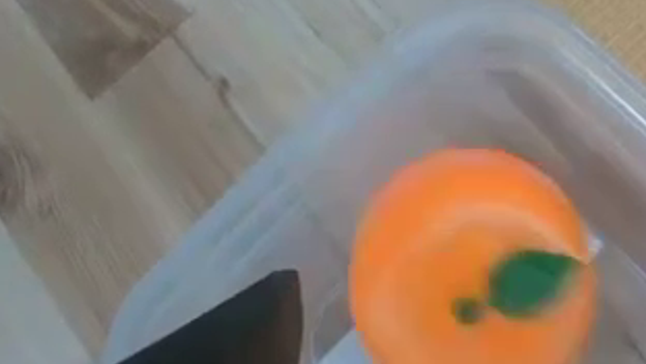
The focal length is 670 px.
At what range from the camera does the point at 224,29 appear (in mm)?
205

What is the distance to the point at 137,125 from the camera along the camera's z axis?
209 millimetres

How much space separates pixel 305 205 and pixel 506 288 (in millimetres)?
46

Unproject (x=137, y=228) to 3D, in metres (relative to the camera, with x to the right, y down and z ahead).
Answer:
(-0.052, 0.014, 0.205)

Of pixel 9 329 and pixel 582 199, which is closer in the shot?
pixel 582 199

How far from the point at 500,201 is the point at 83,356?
13.6 cm

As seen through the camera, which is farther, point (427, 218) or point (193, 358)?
point (427, 218)

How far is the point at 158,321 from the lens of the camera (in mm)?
144

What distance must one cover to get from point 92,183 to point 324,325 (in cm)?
8.3

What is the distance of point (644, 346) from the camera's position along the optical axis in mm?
158

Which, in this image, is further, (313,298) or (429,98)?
(313,298)

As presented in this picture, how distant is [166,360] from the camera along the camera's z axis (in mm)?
76

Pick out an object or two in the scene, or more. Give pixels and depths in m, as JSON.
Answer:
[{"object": "tupperware", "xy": [444, 48], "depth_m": 0.133}, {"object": "orange toy fruit", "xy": [471, 305], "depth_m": 0.127}]

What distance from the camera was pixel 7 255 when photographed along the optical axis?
8.52 inches

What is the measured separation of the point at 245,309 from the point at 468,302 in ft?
0.17

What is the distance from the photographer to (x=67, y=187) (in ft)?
0.70

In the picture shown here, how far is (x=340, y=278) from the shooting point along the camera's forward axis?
0.18 metres

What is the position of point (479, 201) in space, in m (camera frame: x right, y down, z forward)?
(0.031, 0.004, 0.130)
